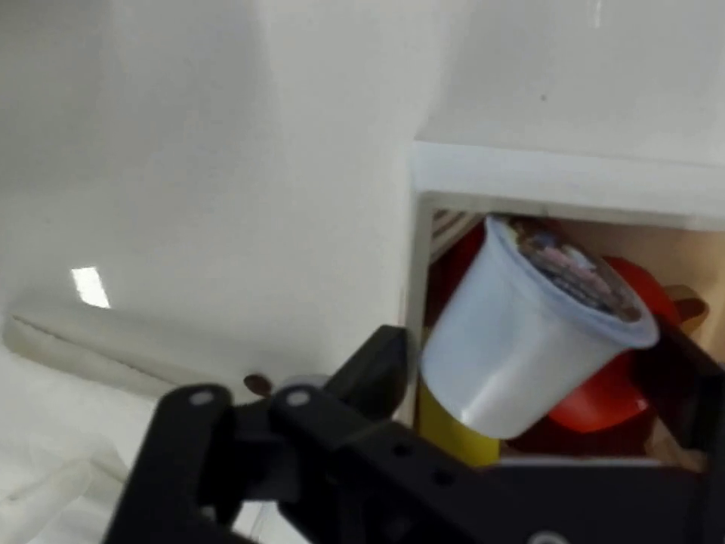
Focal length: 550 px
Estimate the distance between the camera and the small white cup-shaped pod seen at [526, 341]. Depth: 5.2 in.
